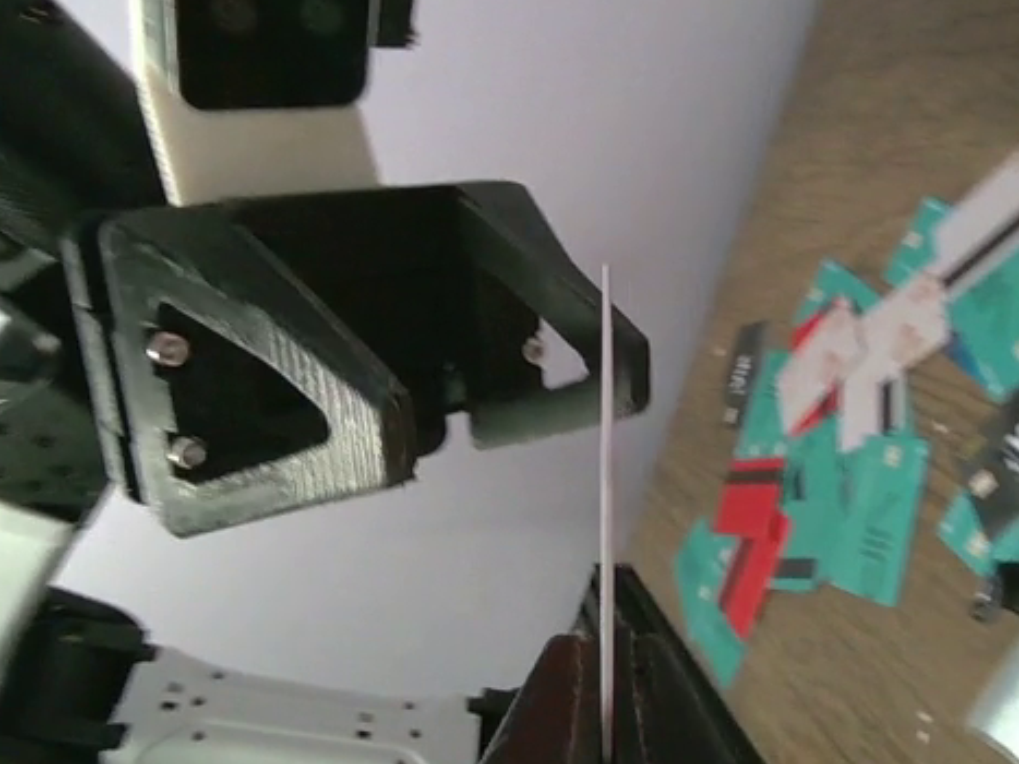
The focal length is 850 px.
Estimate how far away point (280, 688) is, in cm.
48.1
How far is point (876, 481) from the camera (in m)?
0.46
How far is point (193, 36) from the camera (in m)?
0.17
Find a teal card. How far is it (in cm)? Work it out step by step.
Location: (869, 559)
Endpoints: (859, 594), (897, 435)
Size in the image = sqrt((897 - 859)^2 + (594 - 435)^2) = 163 px
Actual size ≈ 8.7 cm
Depth = focal length * actual size / size in the image = 850 * 8.7 / 163 = 45.4 cm
